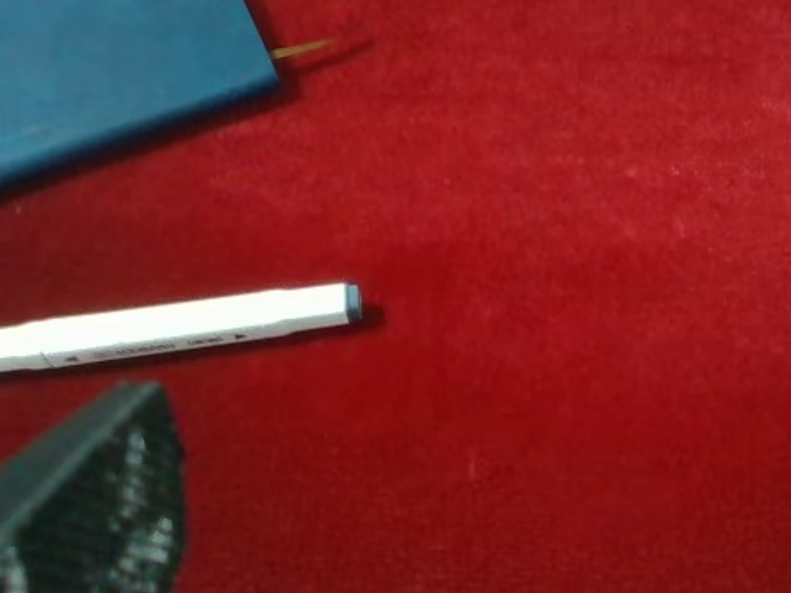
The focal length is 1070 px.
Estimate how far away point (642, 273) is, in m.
0.432
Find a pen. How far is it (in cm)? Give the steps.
Pixel: (138, 332)
Opposite edges: (168, 305), (174, 351)
Size in pixels = √((174 − 168)² + (351 − 305)²) = 46 px
Actual size ≈ 1.7 cm
Depth = focal length × actual size ÷ size in pixels = 1070 × 1.7 ÷ 46 = 39.5 cm
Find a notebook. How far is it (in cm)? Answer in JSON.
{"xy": [118, 29], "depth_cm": 50.6}
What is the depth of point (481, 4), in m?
0.540
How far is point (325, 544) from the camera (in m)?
0.367
